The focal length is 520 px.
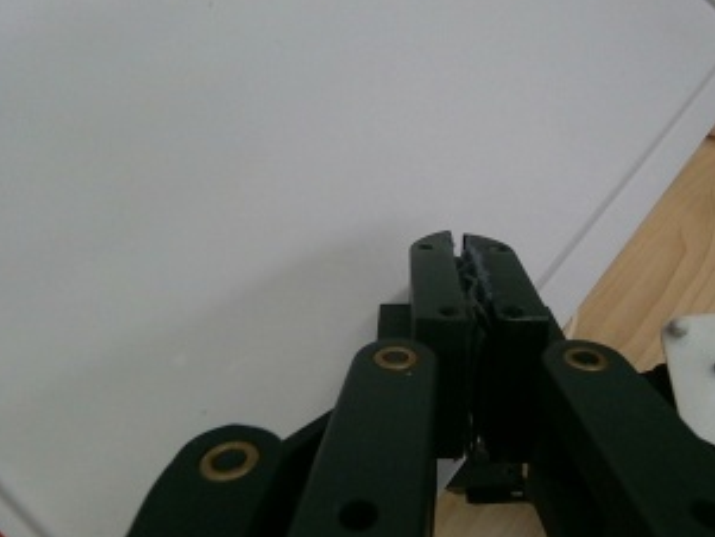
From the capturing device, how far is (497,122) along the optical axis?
146 mm

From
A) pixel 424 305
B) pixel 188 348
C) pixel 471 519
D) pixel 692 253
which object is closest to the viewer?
pixel 424 305

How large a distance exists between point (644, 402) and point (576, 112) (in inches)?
4.40

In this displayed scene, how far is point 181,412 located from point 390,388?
0.169ft

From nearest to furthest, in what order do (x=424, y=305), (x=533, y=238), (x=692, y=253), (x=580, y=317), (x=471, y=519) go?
(x=424, y=305)
(x=533, y=238)
(x=471, y=519)
(x=580, y=317)
(x=692, y=253)

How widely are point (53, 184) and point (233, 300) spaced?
2.49 inches

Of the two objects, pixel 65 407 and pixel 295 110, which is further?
pixel 295 110

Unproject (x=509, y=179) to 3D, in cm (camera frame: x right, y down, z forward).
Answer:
(4.2, -2.5, 14.0)

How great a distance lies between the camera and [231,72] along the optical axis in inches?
5.63

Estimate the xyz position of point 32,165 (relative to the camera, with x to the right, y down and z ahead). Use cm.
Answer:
(-8.2, -2.6, 13.9)

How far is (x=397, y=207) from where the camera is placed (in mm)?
129

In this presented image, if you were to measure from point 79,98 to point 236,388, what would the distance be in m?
0.095

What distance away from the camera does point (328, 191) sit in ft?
0.429

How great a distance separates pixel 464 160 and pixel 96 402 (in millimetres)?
105

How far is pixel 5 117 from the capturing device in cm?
14.2

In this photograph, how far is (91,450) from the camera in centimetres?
9.9

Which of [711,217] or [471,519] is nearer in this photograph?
[471,519]

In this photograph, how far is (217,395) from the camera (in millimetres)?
102

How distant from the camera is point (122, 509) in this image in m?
0.096

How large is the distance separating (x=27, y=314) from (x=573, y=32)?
17.3 cm

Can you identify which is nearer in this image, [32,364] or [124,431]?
[124,431]

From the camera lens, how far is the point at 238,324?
10.9 cm

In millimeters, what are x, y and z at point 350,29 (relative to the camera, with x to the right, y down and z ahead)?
(-2, -72, 156)
